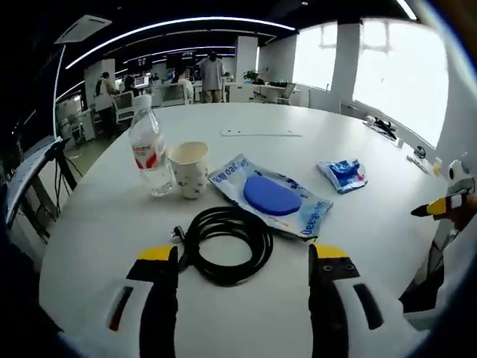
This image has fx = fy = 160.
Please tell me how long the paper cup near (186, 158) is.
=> 9.6 centimetres
